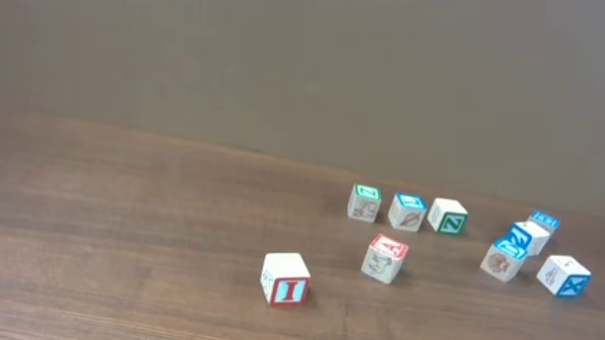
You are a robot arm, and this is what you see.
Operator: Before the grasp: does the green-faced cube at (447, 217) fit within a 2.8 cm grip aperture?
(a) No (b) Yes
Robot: (a)
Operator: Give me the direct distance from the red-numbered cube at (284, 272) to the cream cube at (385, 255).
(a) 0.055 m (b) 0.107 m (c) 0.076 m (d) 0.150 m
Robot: (b)
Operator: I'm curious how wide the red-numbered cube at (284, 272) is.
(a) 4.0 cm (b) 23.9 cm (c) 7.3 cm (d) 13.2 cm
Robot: (a)
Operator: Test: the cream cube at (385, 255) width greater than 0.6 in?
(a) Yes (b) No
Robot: (a)
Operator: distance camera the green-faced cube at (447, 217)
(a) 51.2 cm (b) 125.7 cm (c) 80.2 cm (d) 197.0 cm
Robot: (a)
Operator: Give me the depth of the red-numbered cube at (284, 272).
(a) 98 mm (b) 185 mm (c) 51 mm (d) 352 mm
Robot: (d)
